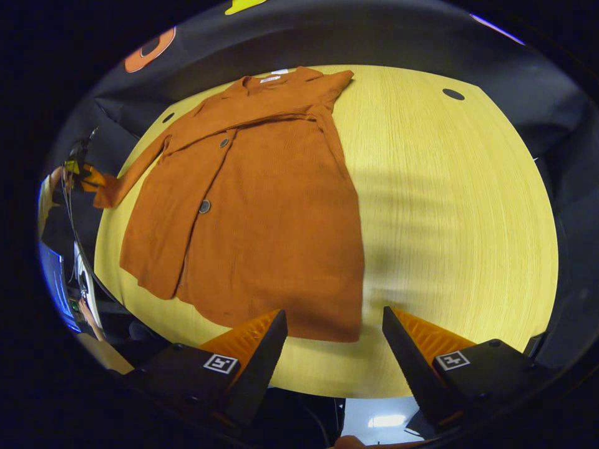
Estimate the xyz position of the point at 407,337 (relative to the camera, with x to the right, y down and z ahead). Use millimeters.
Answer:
(59, 75, 86)

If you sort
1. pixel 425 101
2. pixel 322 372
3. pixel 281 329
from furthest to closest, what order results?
pixel 425 101
pixel 322 372
pixel 281 329

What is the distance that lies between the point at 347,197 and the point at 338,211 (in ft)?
0.075

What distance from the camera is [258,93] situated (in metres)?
0.369

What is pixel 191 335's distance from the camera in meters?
0.219

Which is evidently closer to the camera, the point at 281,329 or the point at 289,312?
the point at 281,329

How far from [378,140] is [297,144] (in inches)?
4.65

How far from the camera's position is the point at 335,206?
22.4 centimetres

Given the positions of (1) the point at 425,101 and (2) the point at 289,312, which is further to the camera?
(1) the point at 425,101

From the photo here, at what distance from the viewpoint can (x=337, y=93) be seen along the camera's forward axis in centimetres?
30.7

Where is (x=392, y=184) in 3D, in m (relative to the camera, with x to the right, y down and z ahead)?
(0.112, -0.057, 0.223)

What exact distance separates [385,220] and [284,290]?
0.467 ft

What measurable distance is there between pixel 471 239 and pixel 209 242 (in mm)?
330

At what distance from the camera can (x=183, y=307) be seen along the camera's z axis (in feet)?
0.773

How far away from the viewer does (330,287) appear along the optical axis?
19.4cm

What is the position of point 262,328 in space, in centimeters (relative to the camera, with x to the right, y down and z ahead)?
(-2.8, 7.7, 11.6)

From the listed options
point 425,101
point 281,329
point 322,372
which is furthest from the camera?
point 425,101

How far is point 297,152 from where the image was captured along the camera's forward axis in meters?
0.263

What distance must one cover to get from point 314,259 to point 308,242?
22mm

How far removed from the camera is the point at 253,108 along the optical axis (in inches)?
12.60

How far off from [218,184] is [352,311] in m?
0.261

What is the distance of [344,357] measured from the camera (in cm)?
16.9

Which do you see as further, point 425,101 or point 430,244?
point 425,101
